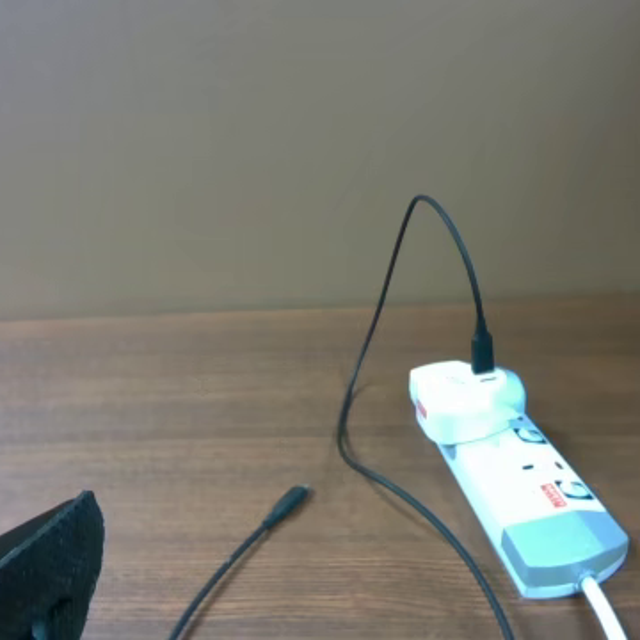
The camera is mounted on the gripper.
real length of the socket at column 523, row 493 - 15cm
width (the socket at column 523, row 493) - 7cm
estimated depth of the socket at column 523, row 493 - 32cm
